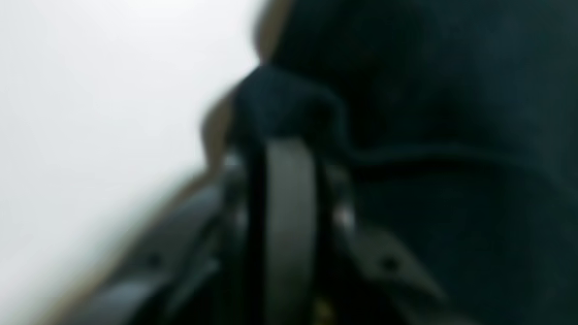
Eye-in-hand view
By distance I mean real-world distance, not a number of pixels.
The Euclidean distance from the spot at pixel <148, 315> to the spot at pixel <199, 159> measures 2 in.
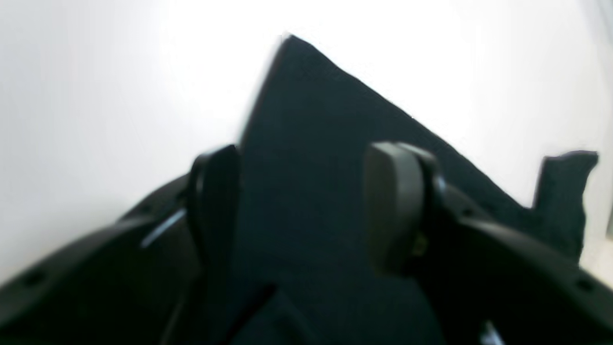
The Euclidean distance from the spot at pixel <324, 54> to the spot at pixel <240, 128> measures 3 in.
